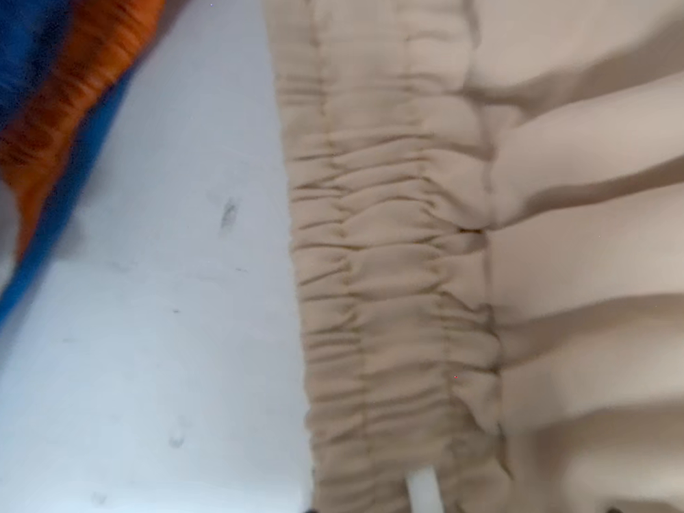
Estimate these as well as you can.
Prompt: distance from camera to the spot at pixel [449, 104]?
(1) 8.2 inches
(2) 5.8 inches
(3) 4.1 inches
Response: 3

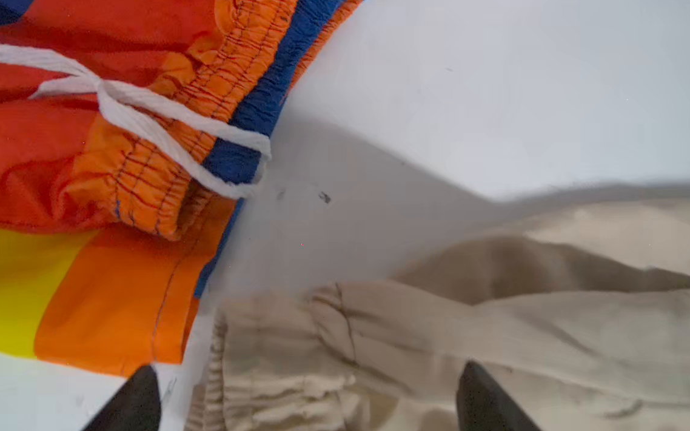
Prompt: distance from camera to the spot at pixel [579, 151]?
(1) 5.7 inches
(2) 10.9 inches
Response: 2

